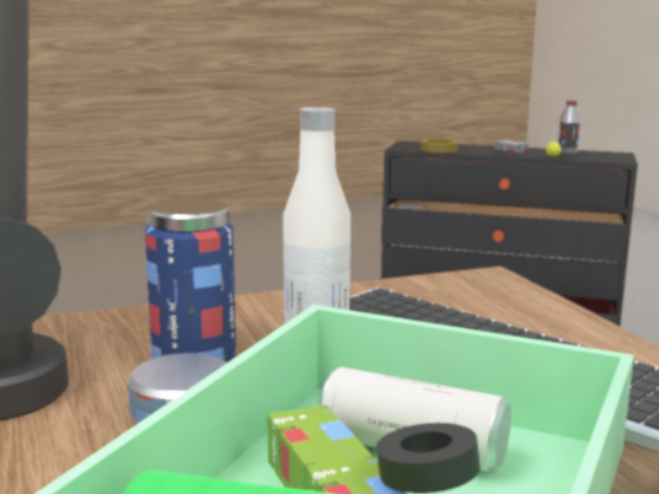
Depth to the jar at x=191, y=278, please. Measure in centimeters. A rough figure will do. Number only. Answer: 77
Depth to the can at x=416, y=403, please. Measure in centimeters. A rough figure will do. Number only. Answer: 63
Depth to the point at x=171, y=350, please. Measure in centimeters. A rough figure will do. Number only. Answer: 79
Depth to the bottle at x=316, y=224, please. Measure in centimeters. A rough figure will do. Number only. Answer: 77
